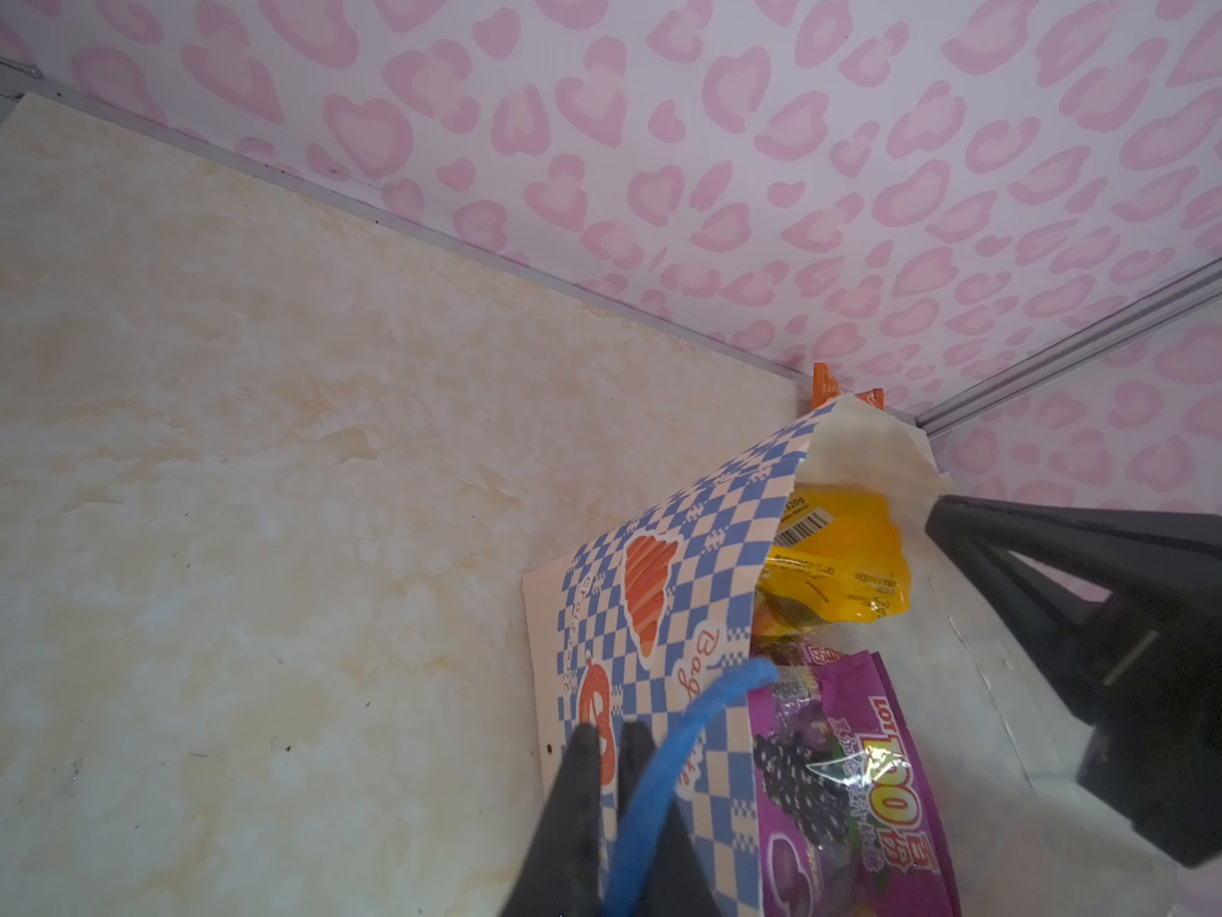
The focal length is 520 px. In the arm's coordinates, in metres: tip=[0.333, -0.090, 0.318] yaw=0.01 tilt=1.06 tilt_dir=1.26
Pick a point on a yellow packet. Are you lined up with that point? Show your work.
Yellow packet: pixel (837, 576)
Going straight down, the gripper lands at: (368, 763)
Offset right in the image ≈ 0.201 m
Offset up in the image ≈ 0.082 m
Image right, in the arm's axes = (cos(yaw), sin(yaw)) = (cos(0.01), sin(0.01)) = (1.000, 0.010)
Image up, in the arm's axes = (-sin(yaw), cos(yaw)) = (-0.010, 1.000)
Move = offset right × image right + offset up × image up = 0.201 × (1.000, 0.010) + 0.082 × (-0.010, 1.000) = (0.200, 0.084) m
Target = tip + move = (0.333, -0.090) + (0.200, 0.084) = (0.533, -0.006) m
Distance to move = √(0.200² + 0.084²) = 0.217 m
Lined up (within 0.02 m)? 0.217 ≥ 0.02, so no
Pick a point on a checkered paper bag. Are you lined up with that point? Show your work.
Checkered paper bag: pixel (643, 604)
Going straight down, the gripper lands at: (368, 763)
Offset right in the image ≈ 0.078 m
Offset up in the image ≈ 0.056 m
Image right, in the arm's axes = (cos(yaw), sin(yaw)) = (cos(0.01), sin(0.01)) = (1.000, 0.010)
Image up, in the arm's axes = (-sin(yaw), cos(yaw)) = (-0.010, 1.000)
Move = offset right × image right + offset up × image up = 0.078 × (1.000, 0.010) + 0.056 × (-0.010, 1.000) = (0.077, 0.057) m
Target = tip + move = (0.333, -0.090) + (0.077, 0.057) = (0.410, -0.033) m
Distance to move = √(0.077² + 0.057²) = 0.096 m
Lined up (within 0.02 m)? 0.096 ≥ 0.02, so no
